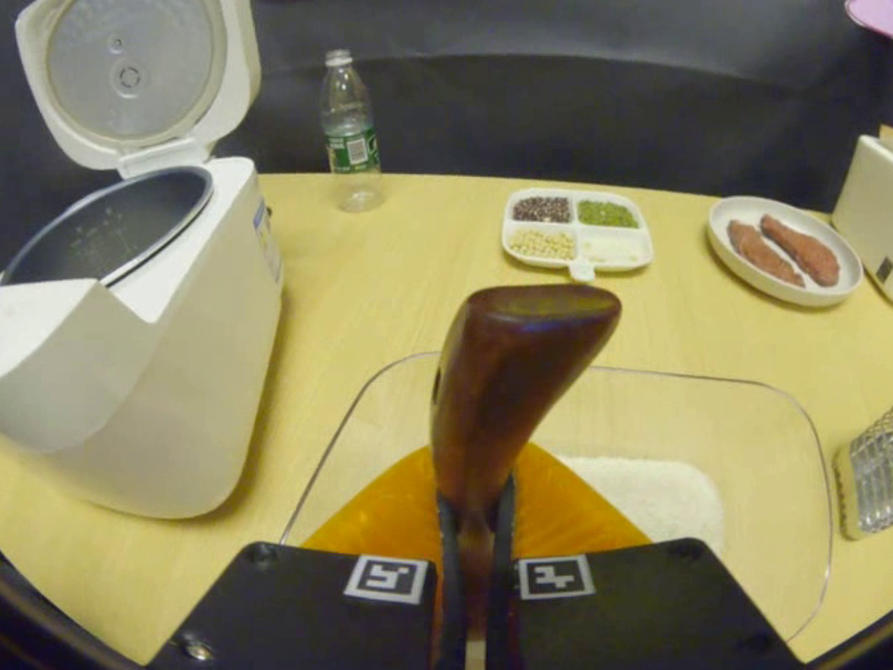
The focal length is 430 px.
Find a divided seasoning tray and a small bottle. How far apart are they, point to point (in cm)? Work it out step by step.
Divided seasoning tray: pixel (576, 230), depth ≈ 44.4 cm
Small bottle: pixel (344, 104), depth ≈ 44.1 cm
Offset in the image plane ≈ 30.7 cm
Depth offset = 44.4 − 44.1 = 0.3 cm
Total distance = √(offset in the image plane² + depth offset²) = √(30.7² + 0.3²) = 30.7 cm
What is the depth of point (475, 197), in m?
0.55
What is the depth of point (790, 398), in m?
0.25
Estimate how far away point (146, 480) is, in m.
0.14
